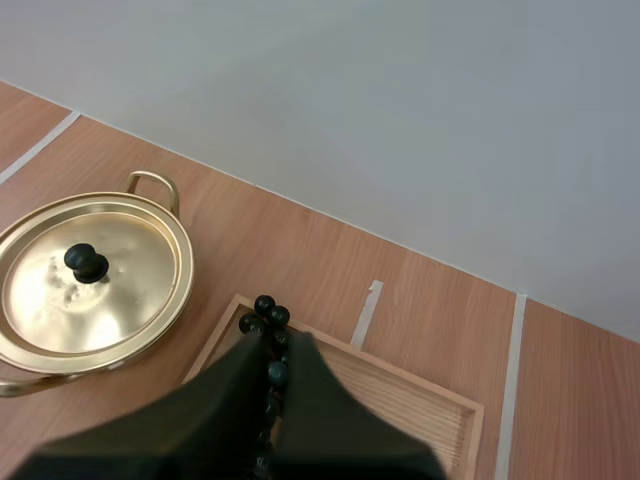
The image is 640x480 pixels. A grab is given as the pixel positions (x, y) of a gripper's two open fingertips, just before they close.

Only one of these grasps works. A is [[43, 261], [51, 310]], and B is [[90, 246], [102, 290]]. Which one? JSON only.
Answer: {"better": "B", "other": "misses"}

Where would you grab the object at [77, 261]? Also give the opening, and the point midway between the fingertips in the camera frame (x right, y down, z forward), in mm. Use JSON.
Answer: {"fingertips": [[80, 240], [91, 304]], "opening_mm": 65, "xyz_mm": [-197, 23, 320]}

